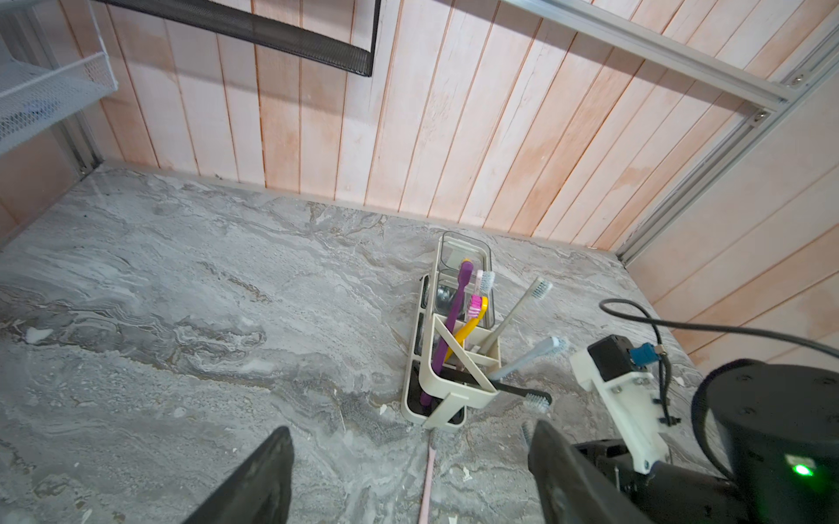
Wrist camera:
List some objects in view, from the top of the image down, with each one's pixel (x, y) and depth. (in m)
- purple toothbrush: [466, 267], 0.305 m
- yellow toothbrush: [479, 305], 0.251 m
- white toothbrush holder: [428, 400], 0.359 m

